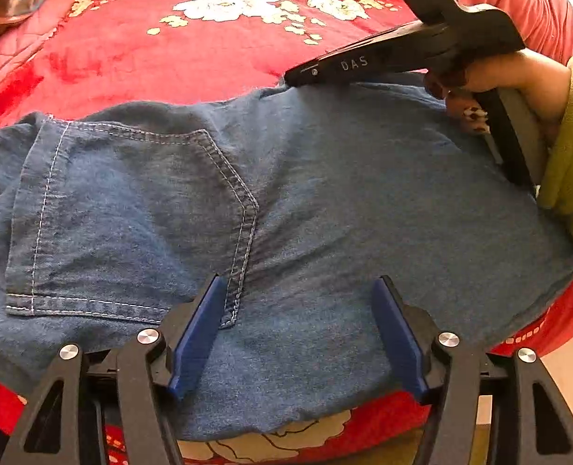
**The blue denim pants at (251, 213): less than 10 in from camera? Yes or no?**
Yes.

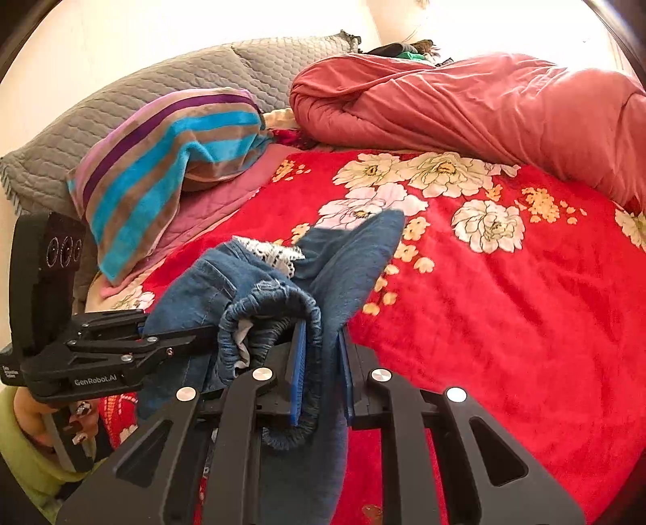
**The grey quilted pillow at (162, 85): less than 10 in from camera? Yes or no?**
No.

